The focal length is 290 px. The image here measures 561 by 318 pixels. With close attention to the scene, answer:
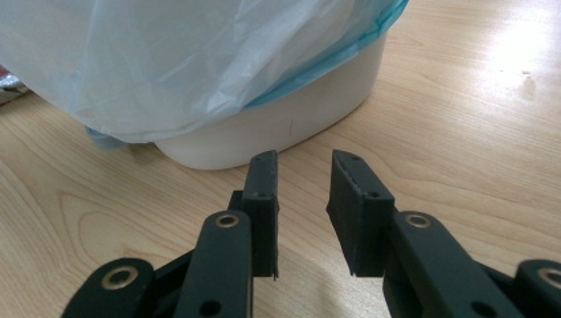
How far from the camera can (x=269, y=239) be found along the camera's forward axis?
7.7cm

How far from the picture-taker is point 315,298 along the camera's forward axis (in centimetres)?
13.0

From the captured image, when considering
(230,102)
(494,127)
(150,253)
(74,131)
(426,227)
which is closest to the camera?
(426,227)

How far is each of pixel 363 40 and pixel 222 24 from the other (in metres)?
0.065

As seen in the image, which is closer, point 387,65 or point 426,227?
point 426,227

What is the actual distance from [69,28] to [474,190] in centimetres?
20.0

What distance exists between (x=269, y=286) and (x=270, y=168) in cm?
7.1

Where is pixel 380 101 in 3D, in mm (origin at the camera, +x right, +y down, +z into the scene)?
(75, -43, 216)

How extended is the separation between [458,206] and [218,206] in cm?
13.2

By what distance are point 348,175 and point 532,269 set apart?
4.6 cm

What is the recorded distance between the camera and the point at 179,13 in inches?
3.73

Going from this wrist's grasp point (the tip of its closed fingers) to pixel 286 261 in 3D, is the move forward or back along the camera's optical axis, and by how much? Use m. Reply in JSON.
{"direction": "forward", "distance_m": 0.030}

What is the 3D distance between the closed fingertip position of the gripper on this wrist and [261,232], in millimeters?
40

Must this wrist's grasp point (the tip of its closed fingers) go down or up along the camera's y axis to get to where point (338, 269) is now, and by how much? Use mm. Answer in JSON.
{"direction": "down", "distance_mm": 47}

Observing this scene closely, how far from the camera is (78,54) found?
106 mm

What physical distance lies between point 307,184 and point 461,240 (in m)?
0.083

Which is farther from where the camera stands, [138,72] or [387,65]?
[387,65]

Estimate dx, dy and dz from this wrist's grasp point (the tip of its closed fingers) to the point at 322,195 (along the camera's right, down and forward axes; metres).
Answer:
(0.015, 0.015, 0.054)

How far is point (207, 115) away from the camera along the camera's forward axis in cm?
12.2

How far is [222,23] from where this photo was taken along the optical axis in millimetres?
102

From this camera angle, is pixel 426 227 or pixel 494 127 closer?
pixel 426 227

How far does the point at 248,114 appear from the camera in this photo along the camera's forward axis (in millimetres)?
150

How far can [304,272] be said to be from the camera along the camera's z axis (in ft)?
0.453

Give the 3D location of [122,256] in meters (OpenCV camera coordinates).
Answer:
(-0.083, 0.051, 0.151)

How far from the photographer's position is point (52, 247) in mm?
158

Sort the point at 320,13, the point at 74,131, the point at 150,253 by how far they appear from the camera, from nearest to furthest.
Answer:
the point at 320,13 → the point at 150,253 → the point at 74,131

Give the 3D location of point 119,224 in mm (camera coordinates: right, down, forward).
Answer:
(-92, 38, 164)
